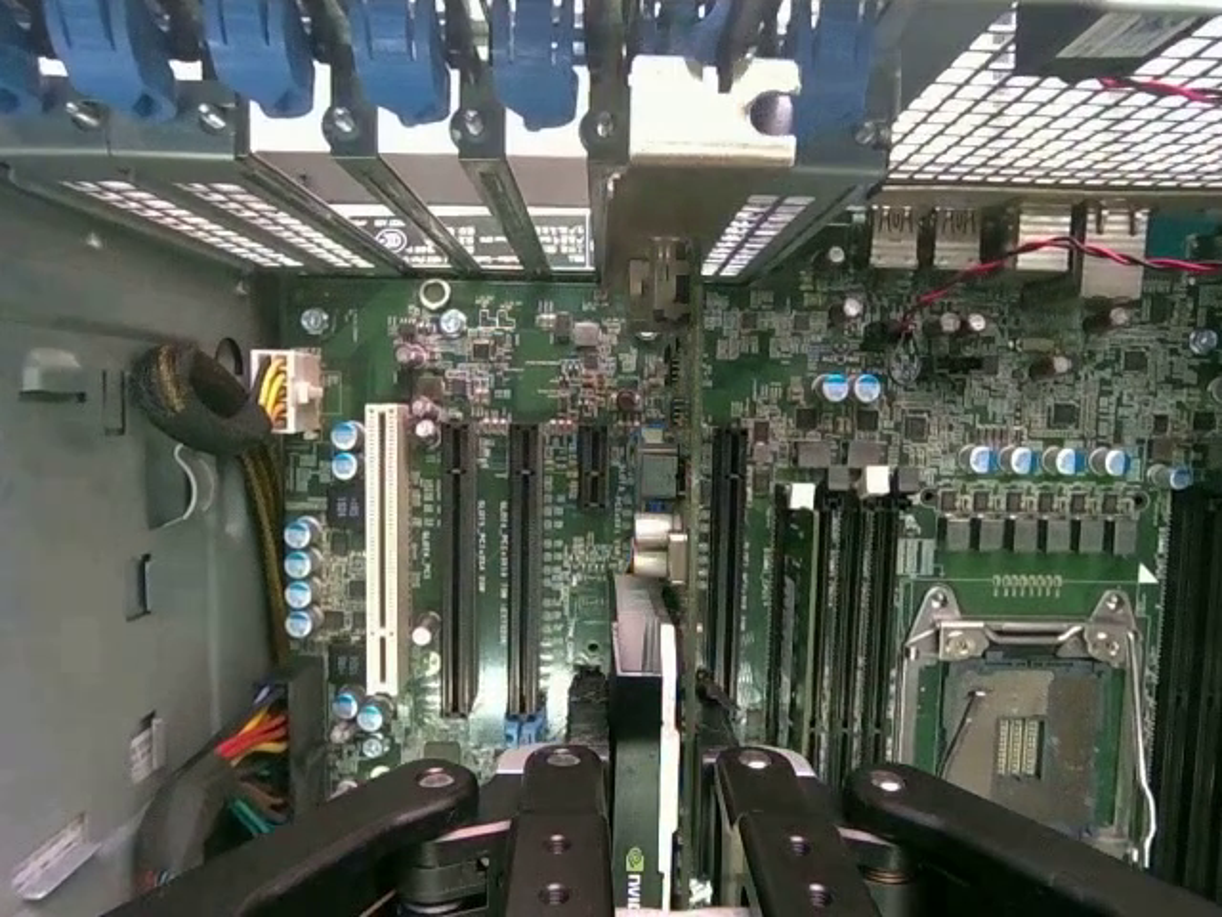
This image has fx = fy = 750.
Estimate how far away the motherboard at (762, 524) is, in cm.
23.2
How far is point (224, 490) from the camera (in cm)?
20.8
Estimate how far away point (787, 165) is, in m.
0.115
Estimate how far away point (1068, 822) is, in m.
0.236
